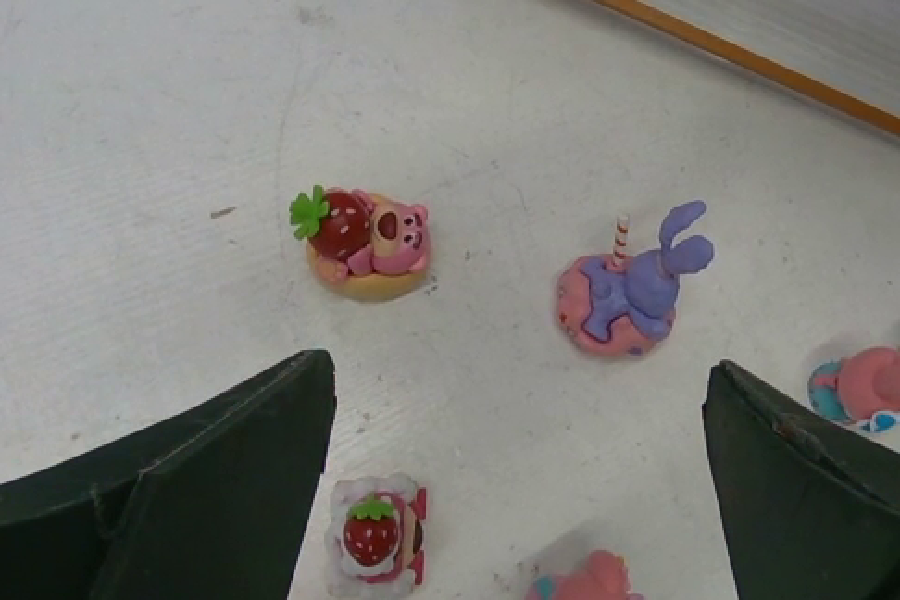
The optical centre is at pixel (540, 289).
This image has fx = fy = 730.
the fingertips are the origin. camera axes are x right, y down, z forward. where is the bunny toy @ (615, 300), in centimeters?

(4.3, -1.1, 22.1)

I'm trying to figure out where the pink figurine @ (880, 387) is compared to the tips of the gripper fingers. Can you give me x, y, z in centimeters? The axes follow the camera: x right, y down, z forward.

(17.5, 3.2, 21.3)

